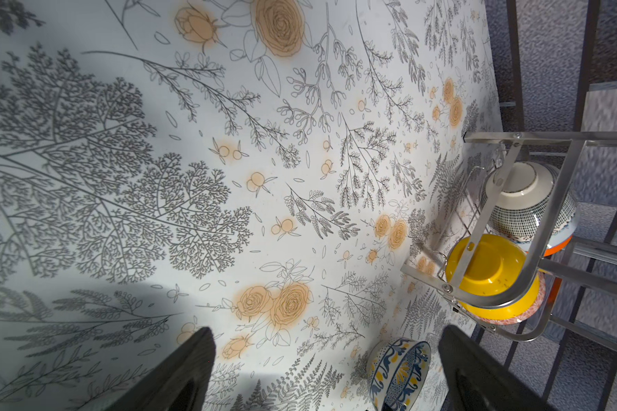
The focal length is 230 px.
**How far in the gripper's pointing direction does the yellow bowl located at (x=499, y=258) lie beyond the fingertips?
A: 16.7 cm
B: 30.2 cm**
A

**In order to align with the yellow bowl located at (x=499, y=258), should the arm translate left or right?
A: left
B: right**
B

